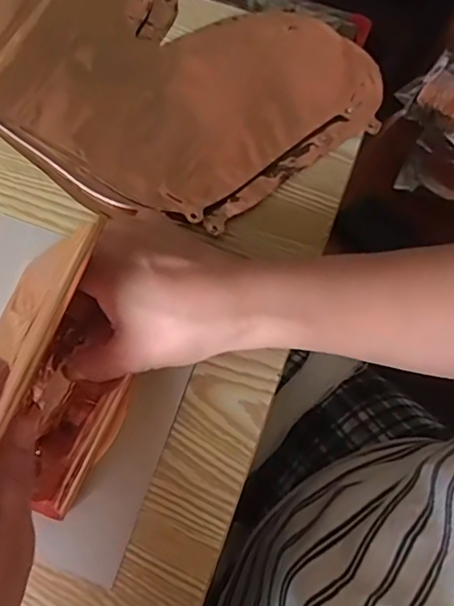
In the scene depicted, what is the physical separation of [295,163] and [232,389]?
18.0 cm

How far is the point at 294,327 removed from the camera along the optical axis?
1.014 ft

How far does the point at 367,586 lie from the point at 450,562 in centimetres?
5.8

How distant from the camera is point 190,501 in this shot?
329mm

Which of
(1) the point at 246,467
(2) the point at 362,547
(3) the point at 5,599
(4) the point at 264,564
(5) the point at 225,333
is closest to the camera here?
(3) the point at 5,599

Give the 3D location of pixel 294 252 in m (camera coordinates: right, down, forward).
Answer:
(0.045, -0.034, 0.404)

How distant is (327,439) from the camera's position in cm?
54.5

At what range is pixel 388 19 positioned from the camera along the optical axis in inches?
75.04

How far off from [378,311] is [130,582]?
0.200 m

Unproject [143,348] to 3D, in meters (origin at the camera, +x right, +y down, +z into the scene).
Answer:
(-0.046, 0.025, 0.305)

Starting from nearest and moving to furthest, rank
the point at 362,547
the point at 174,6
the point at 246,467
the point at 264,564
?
the point at 246,467 < the point at 362,547 < the point at 264,564 < the point at 174,6

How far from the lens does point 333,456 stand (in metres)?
0.540

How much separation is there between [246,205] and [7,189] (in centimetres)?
17.2

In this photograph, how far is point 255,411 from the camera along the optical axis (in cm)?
35.5

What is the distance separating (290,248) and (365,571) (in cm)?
20.9

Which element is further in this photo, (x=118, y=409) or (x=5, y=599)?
(x=118, y=409)

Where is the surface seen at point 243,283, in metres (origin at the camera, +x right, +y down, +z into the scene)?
(0.007, -0.010, 0.305)

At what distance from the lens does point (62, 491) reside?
0.315 metres

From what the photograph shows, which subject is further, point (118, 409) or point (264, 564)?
point (264, 564)

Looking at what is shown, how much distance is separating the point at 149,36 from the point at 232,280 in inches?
10.62

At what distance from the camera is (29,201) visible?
0.393 metres

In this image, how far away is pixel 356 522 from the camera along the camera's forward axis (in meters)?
0.406

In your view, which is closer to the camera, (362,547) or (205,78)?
(362,547)
